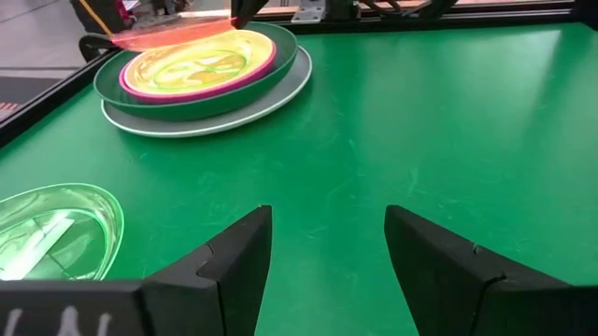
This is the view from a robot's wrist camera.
Lining the jaws up with the dark-green plate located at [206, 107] requires a translation of 10.5 centimeters to the left and 1.2 centimeters up.
Along the gripper's pointing direction, the translucent green dish located at [61, 218] lies ahead of the fingertips by 12.1 centimeters.
The approach depth from the fingertips to the dark-green plate is about 20.7 centimeters.
